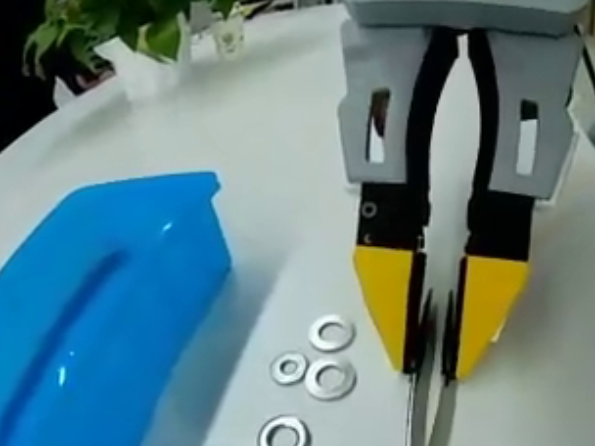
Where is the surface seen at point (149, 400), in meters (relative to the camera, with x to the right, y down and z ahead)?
(-0.065, 0.067, 0.152)

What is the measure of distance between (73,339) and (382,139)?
192 millimetres

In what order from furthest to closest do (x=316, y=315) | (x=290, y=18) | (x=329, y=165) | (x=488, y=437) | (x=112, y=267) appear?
(x=290, y=18) > (x=329, y=165) > (x=112, y=267) > (x=316, y=315) > (x=488, y=437)

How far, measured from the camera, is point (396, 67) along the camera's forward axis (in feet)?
0.436

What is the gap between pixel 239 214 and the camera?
0.872ft

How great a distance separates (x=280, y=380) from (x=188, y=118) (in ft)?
1.308

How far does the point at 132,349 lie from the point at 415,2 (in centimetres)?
15.1

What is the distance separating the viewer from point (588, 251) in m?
0.173

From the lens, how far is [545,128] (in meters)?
0.114

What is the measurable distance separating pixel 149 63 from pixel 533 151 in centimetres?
66.0

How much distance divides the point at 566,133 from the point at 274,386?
141 millimetres

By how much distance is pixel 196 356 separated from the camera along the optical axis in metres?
0.176

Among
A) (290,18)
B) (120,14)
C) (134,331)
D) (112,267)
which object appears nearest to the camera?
(134,331)

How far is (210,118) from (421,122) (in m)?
0.360

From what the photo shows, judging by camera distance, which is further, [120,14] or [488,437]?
[120,14]

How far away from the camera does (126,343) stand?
0.467 ft

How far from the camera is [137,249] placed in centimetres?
24.8

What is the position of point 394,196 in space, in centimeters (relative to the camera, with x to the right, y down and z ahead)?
(3.2, -0.9, 13.4)

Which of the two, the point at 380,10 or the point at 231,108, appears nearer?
the point at 380,10

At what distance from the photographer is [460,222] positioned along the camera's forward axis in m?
0.212

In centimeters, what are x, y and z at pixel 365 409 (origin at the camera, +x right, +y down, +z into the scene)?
(2.2, 6.6, 13.5)

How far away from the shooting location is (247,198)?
28.1cm

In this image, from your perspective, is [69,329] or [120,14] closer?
[69,329]
